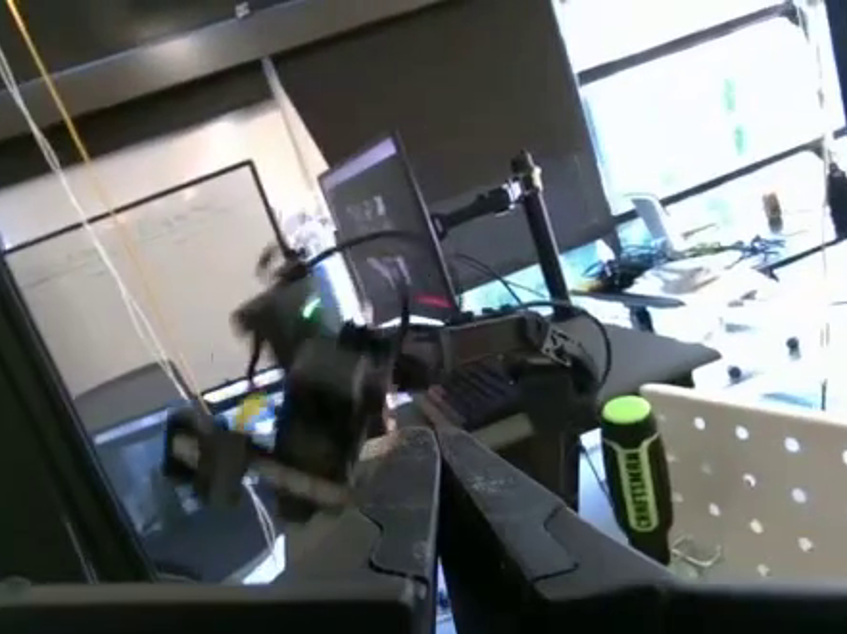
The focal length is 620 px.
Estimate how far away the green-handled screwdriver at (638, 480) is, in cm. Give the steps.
Real span ≈ 2.7 cm
Edges: (607, 486), (666, 476)
Span in the image = sqrt((666 - 607)^2 + (486 - 476)^2) = 60 px
Depth = focal length * real span / span in the image = 620 * 2.7 / 60 = 27.9 cm
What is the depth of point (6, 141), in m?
2.764
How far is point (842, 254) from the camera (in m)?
2.075
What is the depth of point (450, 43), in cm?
320.6
